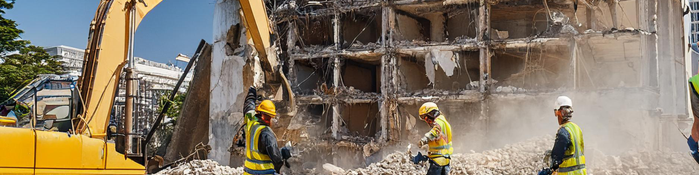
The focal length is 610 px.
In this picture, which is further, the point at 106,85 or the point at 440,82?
the point at 440,82

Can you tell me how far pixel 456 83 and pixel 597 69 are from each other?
346cm

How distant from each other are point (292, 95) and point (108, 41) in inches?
172

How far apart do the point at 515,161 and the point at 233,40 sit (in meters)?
8.00

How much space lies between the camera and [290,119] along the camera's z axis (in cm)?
1460

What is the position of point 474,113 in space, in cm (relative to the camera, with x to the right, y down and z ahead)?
(303, 62, 1471)

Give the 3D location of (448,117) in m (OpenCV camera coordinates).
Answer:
(2.45, 0.75, 15.12)

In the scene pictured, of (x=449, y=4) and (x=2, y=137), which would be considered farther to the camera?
(x=449, y=4)

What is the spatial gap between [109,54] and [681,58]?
18150 millimetres

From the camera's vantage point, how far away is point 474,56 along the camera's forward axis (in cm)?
1596

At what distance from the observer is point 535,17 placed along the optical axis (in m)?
15.1

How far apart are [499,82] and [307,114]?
16.7ft

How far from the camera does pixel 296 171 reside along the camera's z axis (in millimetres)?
14797

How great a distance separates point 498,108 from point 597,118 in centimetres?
222

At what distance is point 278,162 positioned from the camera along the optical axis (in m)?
5.99

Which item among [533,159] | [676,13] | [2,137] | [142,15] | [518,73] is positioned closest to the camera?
[2,137]

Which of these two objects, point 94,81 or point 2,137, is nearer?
point 2,137

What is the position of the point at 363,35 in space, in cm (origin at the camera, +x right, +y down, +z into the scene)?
(38, -143, 1688)

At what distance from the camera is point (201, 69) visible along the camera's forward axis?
51.6ft

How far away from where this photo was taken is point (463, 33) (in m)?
15.8

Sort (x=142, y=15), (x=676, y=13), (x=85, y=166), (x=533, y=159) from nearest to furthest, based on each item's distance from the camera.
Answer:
(x=85, y=166), (x=142, y=15), (x=533, y=159), (x=676, y=13)

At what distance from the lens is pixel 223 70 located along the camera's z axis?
613 inches

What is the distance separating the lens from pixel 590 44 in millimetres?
14067
